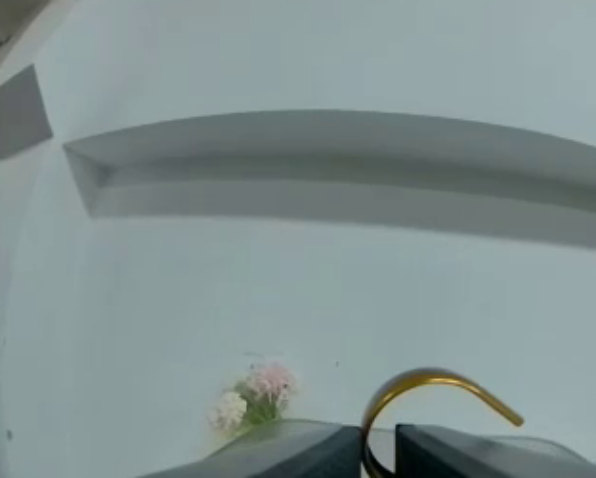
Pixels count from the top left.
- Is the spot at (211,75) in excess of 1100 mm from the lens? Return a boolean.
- False
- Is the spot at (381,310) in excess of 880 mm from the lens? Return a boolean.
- False
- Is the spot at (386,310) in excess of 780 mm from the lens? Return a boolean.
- False
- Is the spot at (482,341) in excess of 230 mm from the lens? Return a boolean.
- True
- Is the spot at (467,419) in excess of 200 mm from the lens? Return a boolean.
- True
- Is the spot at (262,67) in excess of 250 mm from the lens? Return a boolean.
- True
